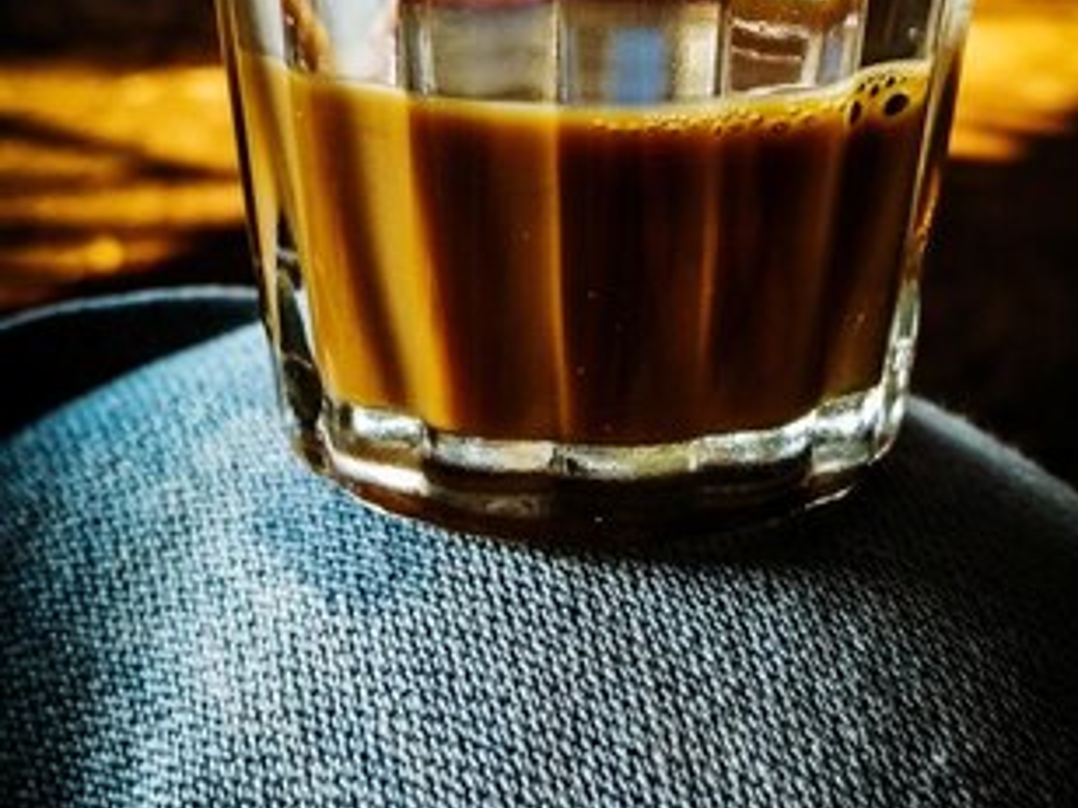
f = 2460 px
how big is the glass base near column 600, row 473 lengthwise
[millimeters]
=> approx. 43 mm
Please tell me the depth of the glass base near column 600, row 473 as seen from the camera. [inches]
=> approx. 7.0 in
